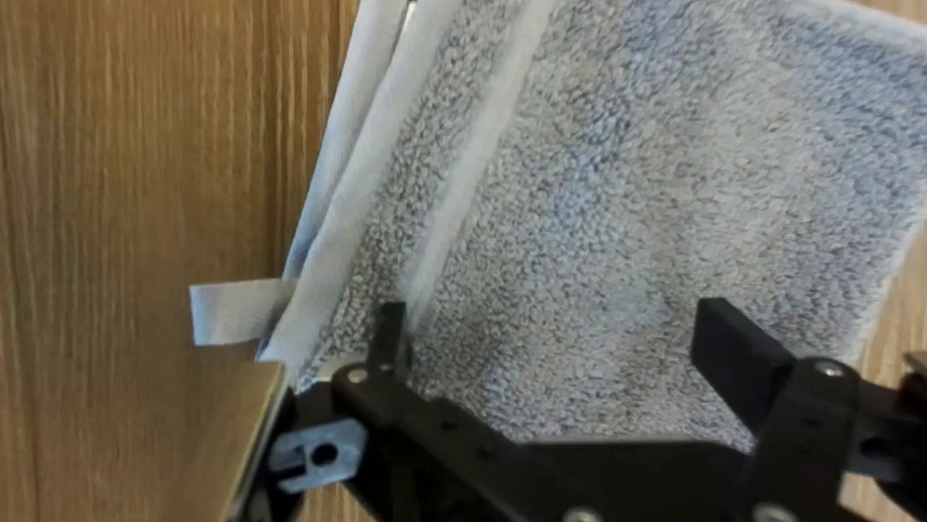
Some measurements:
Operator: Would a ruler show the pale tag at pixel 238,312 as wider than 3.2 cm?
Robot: no
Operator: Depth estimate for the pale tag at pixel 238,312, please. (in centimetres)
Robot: 16.3 cm
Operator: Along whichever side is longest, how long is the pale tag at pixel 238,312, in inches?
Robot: 1.1 in
